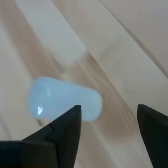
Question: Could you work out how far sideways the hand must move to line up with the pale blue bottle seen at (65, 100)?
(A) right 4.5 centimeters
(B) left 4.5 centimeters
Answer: B

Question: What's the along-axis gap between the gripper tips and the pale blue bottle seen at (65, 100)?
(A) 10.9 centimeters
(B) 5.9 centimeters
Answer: B

